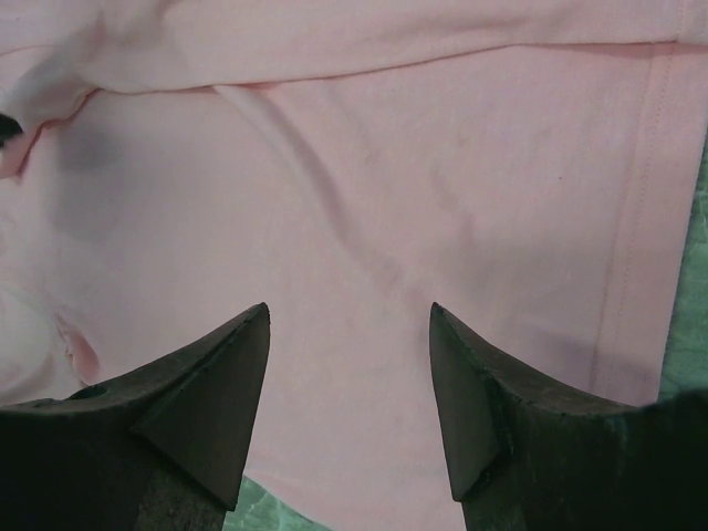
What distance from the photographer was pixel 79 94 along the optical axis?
1.156 feet

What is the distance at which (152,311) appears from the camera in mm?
318

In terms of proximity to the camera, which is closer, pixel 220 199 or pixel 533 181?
pixel 533 181

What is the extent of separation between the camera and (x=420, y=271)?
0.218 metres

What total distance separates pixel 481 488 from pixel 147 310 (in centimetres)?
30.0

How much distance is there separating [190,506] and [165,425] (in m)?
0.023

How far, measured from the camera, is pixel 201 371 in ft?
0.293

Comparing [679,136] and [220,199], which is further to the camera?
[220,199]

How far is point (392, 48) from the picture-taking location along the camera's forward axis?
0.224 metres

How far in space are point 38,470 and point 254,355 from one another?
0.263 ft

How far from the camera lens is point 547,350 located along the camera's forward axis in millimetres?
191

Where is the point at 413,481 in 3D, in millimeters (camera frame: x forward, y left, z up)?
(222, -26, -112)

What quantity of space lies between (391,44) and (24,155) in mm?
371

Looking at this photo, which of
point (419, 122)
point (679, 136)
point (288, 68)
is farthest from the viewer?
point (288, 68)

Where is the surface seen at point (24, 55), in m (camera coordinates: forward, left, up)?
(0.392, 0.307, 0.189)

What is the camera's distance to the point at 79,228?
362 millimetres

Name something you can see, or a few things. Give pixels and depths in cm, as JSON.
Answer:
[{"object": "stitched hem", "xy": [642, 221], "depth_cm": 17.2}]

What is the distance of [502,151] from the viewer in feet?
0.649
